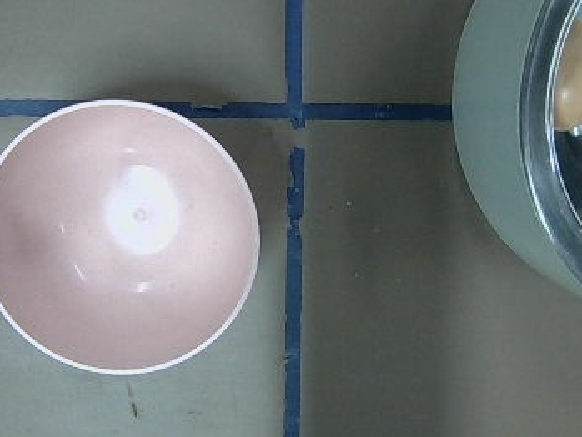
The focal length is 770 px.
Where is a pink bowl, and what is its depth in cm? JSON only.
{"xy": [117, 231], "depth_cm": 46.5}
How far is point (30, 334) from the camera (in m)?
0.414
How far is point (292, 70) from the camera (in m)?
0.459
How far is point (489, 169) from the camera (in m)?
0.390
